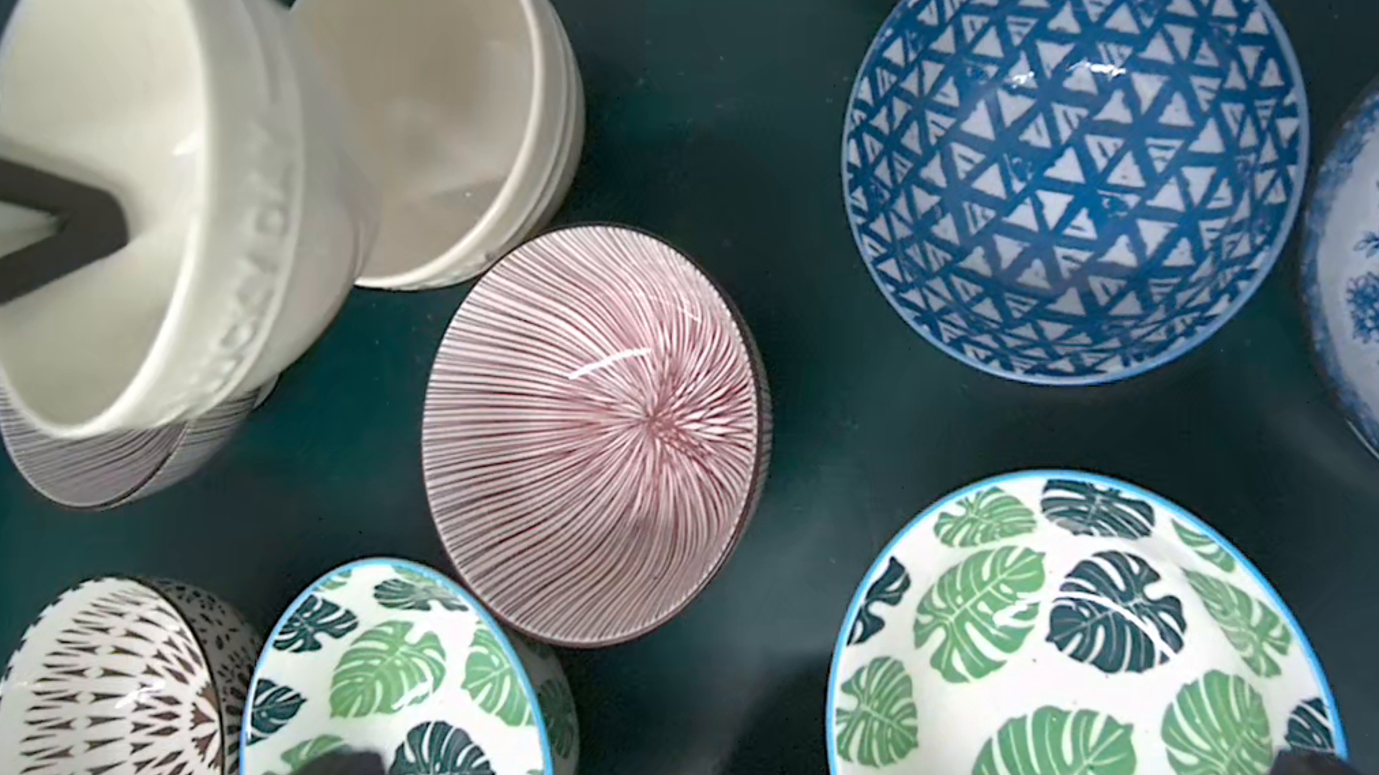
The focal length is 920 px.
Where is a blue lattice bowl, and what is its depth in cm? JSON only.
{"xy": [1071, 142], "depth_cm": 27.4}
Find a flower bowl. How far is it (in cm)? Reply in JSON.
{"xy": [1071, 663], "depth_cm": 26.8}
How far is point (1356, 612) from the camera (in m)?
0.26
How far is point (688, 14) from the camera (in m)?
0.34
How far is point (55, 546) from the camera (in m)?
0.41
